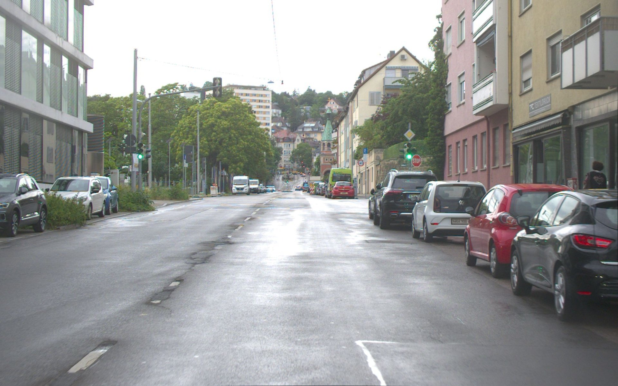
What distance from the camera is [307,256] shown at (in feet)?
69.2

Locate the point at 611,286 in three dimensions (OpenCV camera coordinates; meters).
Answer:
(3.19, 1.01, 11.52)

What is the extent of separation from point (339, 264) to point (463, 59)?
35.5 m

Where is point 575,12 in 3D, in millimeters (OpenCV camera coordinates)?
(7545, -4944, 31028)

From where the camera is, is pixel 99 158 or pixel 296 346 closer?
pixel 296 346

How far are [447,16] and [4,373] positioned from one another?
166ft

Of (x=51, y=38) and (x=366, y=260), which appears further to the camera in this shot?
(x=51, y=38)

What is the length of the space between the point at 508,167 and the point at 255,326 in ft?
104

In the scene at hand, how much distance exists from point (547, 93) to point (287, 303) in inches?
906

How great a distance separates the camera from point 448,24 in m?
57.0

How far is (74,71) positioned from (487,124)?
71.4 ft

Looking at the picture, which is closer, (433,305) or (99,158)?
(433,305)

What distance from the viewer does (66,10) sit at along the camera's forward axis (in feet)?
178

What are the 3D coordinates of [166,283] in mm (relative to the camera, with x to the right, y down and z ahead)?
(-1997, 1340, 15724)

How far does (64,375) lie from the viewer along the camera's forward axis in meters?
8.40

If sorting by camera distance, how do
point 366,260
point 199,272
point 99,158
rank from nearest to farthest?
point 199,272 < point 366,260 < point 99,158

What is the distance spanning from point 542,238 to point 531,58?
24256mm

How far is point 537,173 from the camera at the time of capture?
35.7 m

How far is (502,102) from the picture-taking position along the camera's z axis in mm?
38906

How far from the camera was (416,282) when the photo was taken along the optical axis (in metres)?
16.2

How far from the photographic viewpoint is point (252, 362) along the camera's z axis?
9136 millimetres

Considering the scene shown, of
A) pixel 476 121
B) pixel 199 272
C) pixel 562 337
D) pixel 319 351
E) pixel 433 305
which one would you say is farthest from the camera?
pixel 476 121

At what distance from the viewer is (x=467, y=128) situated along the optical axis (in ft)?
169
